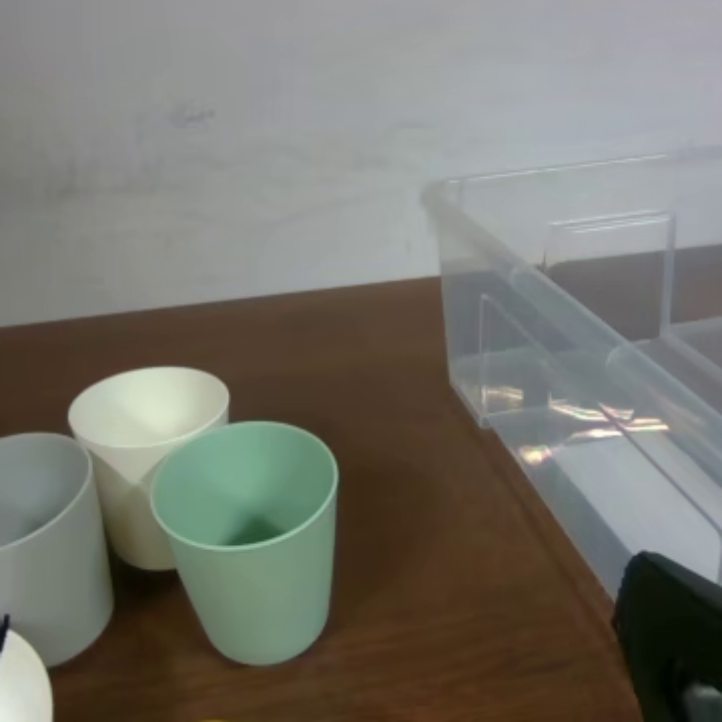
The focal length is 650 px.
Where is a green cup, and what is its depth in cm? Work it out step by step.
Pixel: (247, 480)
Opposite edges: (219, 427), (310, 643)
Size in pixels = sqrt((310 - 219)^2 + (643 - 427)^2) = 234 px
Actual size ≈ 10.1 cm
Depth = focal length * actual size / size in pixels = 650 * 10.1 / 234 = 28.1 cm
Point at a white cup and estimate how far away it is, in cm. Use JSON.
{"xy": [3, 508], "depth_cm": 30.5}
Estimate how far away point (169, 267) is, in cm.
61.8
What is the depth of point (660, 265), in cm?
45.6
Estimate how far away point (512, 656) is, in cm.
27.7
